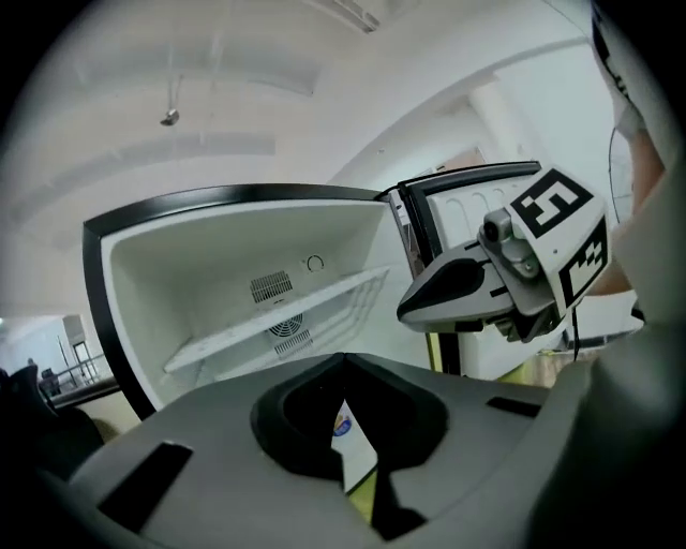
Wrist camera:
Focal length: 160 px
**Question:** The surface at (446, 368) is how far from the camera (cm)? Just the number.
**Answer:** 29

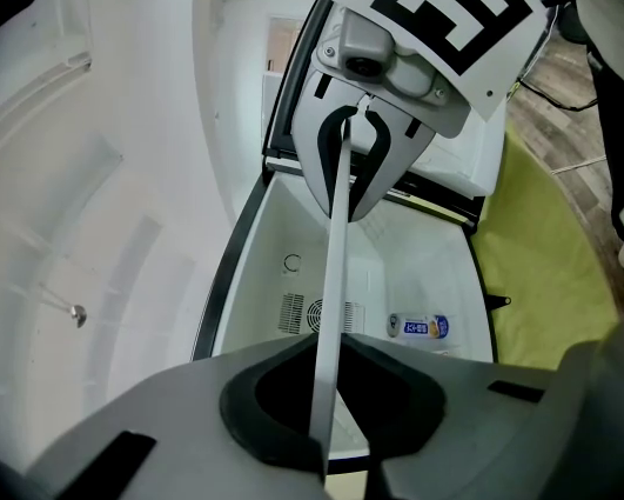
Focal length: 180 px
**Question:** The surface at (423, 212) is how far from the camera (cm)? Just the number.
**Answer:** 32

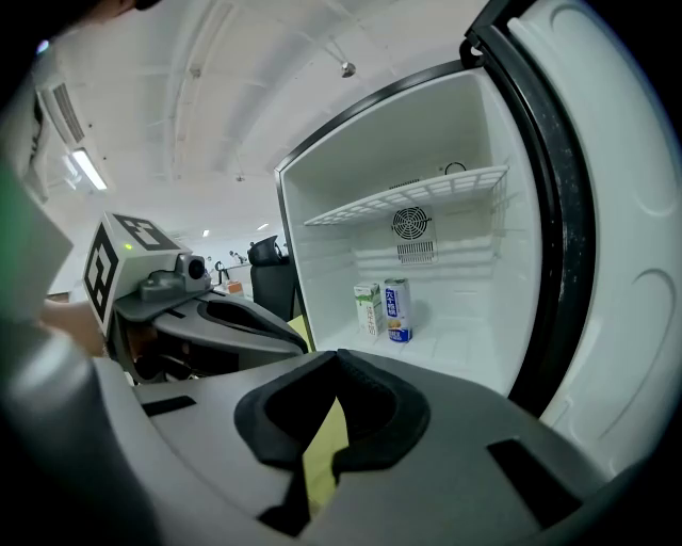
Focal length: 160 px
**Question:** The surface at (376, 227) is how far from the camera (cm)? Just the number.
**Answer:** 42

